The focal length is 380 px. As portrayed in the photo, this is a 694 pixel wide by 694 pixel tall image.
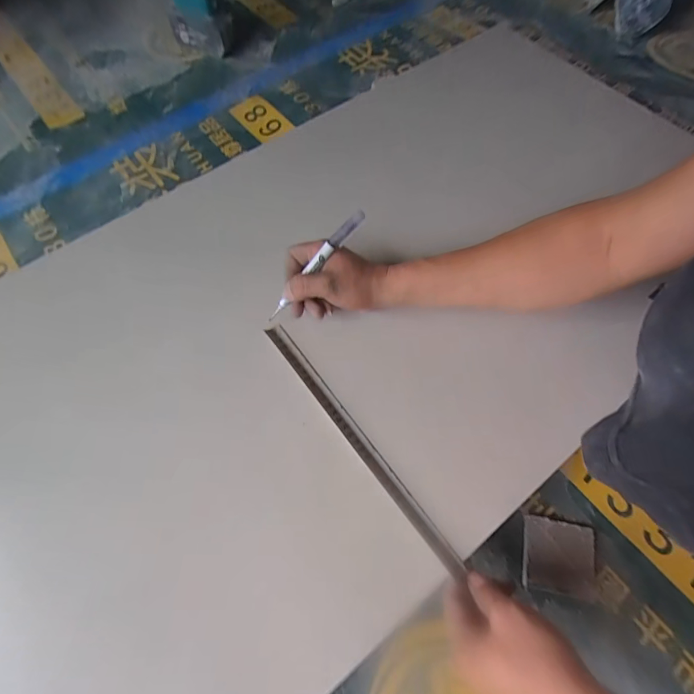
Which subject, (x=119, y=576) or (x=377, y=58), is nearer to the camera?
(x=119, y=576)

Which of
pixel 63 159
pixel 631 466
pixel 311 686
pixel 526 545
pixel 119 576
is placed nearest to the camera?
pixel 631 466

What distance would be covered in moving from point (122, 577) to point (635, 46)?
1263mm

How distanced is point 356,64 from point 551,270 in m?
0.64

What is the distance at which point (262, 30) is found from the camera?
71.5 cm

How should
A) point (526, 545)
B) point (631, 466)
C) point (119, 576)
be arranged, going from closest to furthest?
point (631, 466)
point (119, 576)
point (526, 545)

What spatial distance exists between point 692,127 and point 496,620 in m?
0.90

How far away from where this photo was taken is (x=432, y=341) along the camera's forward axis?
444mm

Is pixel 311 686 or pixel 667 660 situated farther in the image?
pixel 667 660

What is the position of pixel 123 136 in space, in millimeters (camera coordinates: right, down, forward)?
(-386, -365, 657)

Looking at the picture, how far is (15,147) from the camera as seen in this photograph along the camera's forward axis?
0.64 metres

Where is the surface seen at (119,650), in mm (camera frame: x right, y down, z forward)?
(-202, 270, 337)

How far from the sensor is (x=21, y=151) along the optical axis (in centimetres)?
64.0

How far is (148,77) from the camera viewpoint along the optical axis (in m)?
0.76

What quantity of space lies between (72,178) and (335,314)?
525mm

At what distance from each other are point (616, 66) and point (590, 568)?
0.94 m

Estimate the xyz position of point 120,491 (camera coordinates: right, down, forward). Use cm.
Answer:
(-23.5, 15.0, 39.3)

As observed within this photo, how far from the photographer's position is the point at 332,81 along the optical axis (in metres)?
0.73

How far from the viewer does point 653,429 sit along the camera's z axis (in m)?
0.19

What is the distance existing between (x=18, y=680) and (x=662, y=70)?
4.322 ft

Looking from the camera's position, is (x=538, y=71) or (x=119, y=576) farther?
(x=538, y=71)

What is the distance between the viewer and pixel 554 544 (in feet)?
1.34

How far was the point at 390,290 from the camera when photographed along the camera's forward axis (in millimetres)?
413
